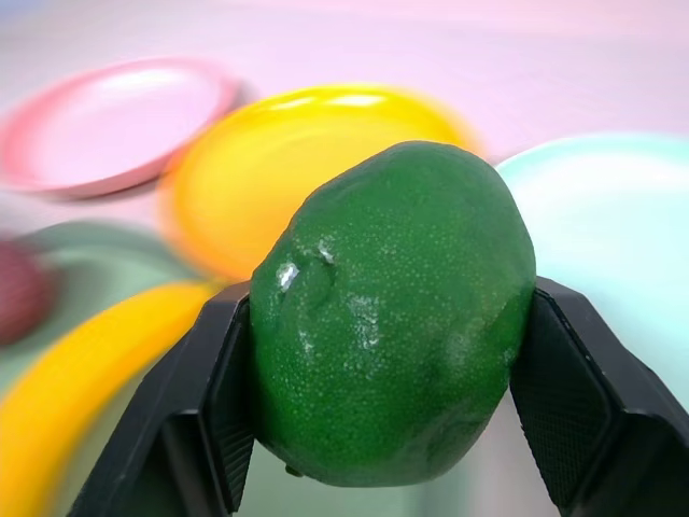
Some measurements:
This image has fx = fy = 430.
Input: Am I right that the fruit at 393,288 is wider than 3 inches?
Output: No.
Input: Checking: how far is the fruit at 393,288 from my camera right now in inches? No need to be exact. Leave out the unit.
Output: 3
